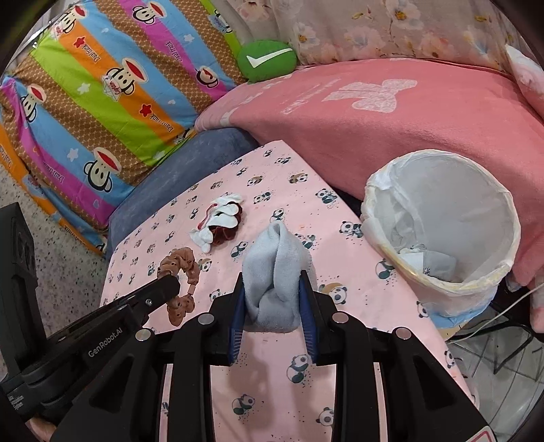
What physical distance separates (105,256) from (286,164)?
101.4 cm

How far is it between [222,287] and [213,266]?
0.157 feet

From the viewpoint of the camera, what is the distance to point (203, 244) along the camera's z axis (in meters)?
0.353

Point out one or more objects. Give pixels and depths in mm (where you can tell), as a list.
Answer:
- pink blanket (391, 136): 331 mm
- pale grey sock (277, 269): 105 mm
- bin (503, 218)
- dark red scrunchie (223, 235): 335 mm
- striped monkey pillow (102, 102)
- worktop (272, 391): 174 mm

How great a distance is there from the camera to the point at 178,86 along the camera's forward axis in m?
0.804

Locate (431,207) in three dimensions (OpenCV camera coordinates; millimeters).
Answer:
(310, -42, 328)

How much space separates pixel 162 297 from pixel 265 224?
22.7 cm

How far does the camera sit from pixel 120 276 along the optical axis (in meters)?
0.451

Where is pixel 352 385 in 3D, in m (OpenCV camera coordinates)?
(0.022, 0.043, 0.043)

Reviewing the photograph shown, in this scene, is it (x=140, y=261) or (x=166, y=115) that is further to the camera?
(x=166, y=115)

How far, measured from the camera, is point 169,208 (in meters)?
0.529

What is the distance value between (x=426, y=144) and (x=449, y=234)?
0.186m

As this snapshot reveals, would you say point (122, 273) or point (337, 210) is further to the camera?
point (122, 273)

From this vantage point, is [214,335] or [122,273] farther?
[122,273]

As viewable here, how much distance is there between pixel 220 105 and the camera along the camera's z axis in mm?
919

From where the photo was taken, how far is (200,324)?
0.070m

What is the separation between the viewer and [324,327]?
7.3 cm

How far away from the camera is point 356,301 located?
0.665 ft
